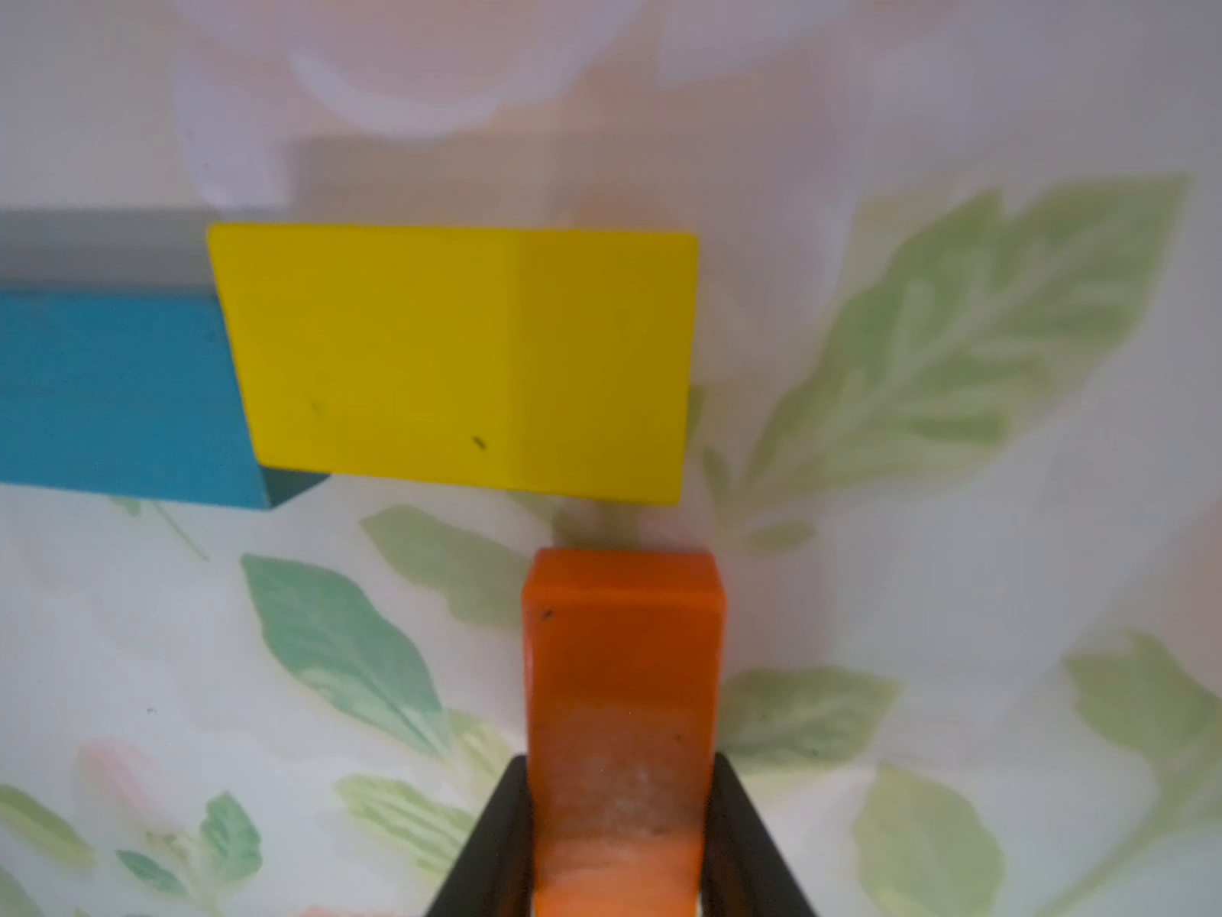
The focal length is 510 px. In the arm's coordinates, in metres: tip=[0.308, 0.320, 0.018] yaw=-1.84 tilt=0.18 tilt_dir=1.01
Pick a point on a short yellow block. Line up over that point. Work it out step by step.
Short yellow block: at (460, 361)
Going straight down, the gripper lands at: (622, 761)
Offset right in the image ≈ -0.019 m
Offset up in the image ≈ 0.070 m
Image right, in the arm's axes = (cos(yaw), sin(yaw)) = (cos(-1.84), sin(-1.84)) = (-0.266, -0.964)
Image up, in the arm's axes = (-sin(yaw), cos(yaw)) = (0.964, -0.266)
Move = offset right × image right + offset up × image up = -0.019 × (-0.266, -0.964) + 0.070 × (0.964, -0.266) = (0.073, 0.000) m
Target = tip + move = (0.308, 0.320) + (0.073, 0.000) = (0.381, 0.320) m
Length of the move = √(0.073² + 0.000²) = 0.073 m
Already lined up (within 0.02 m)? 0.073 ≥ 0.02, so no
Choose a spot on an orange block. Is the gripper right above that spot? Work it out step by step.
Orange block: at (622, 675)
Going straight down, the gripper lands at: (622, 761)
Offset right in the image ≈ 0.001 m
Offset up in the image ≈ 0.029 m
Image right, in the arm's axes = (cos(yaw), sin(yaw)) = (cos(-1.84), sin(-1.84)) = (-0.266, -0.964)
Image up, in the arm's axes = (-sin(yaw), cos(yaw)) = (0.964, -0.266)
Move = offset right × image right + offset up × image up = 0.001 × (-0.266, -0.964) + 0.029 × (0.964, -0.266) = (0.028, -0.009) m
Target = tip + move = (0.308, 0.320) + (0.028, -0.009) = (0.336, 0.311) m
Length of the move = √(0.028² + (-0.009)²) = 0.029 m
Lined up (within 0.02 m)? 0.029 ≥ 0.02, so no
